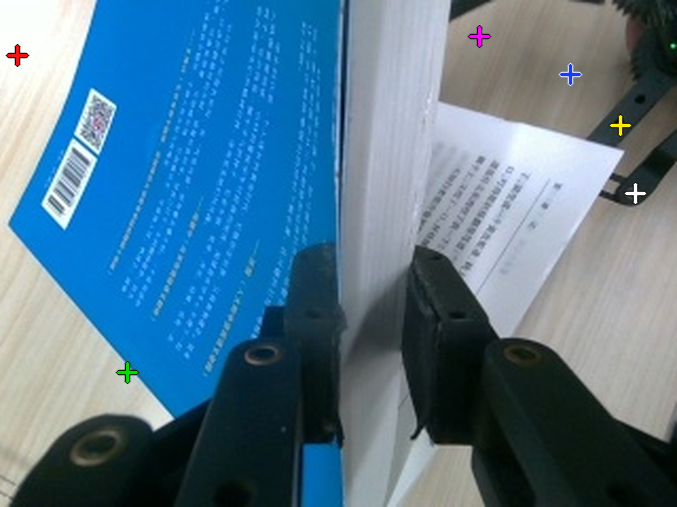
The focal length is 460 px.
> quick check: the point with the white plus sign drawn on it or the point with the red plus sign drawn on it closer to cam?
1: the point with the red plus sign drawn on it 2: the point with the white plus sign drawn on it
2
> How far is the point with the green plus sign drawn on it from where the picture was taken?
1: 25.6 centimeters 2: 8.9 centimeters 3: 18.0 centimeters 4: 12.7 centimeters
1
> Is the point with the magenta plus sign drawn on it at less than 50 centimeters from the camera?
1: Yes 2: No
1
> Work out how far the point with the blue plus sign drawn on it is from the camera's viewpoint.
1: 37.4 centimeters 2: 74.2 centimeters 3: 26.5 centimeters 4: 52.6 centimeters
3
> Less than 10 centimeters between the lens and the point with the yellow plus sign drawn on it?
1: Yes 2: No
2
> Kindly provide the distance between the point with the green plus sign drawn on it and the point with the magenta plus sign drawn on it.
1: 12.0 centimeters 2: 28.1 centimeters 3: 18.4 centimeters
2
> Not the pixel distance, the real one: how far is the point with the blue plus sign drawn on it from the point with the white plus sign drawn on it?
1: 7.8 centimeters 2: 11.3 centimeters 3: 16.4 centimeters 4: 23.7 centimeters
2
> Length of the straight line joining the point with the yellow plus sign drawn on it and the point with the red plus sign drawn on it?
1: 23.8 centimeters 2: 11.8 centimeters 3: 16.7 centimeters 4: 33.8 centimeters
4
